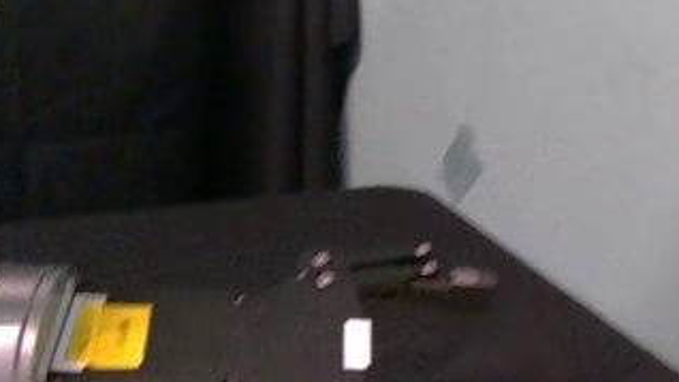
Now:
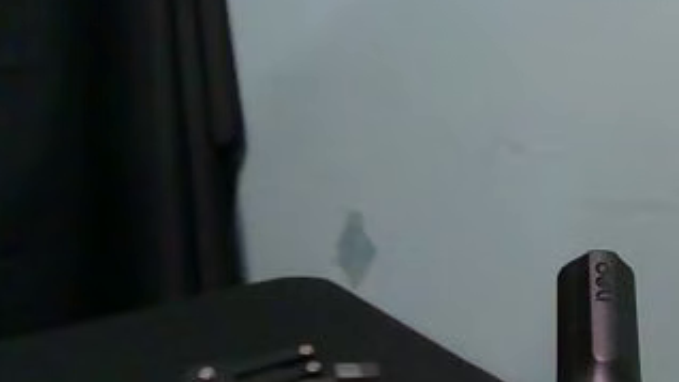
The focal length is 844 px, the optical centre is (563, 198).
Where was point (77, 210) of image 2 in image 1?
[193, 95]
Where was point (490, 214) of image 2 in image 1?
[608, 141]
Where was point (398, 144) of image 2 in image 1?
[518, 59]
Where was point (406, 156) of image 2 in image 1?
[526, 73]
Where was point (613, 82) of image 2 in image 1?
out of view
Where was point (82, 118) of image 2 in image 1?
[205, 4]
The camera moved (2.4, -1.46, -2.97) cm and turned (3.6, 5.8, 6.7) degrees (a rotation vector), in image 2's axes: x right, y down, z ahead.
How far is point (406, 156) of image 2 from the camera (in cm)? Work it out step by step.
Same point in image 1: (526, 73)
Lens distortion: small
Without the rotation = (526, 73) rotated by (-3.6, -5.8, -6.7) degrees = (429, 136)
Shift in x = 429 - 406 = 23 px
Pixels from centre = 429 - 563 = -134 px
Depth = (focal length × move right - pixels from centre × move ahead) / shift = (844 × 2.4 - (-134) × (-2.97)) / 23 = (2025.6 - 397.98) / 23 = 1627.62 / 23 = 70.8 cm
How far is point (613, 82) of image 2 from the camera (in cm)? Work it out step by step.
Same point in image 1: out of view, so can't triangulate
Depth by eye ≈ 52.4 cm
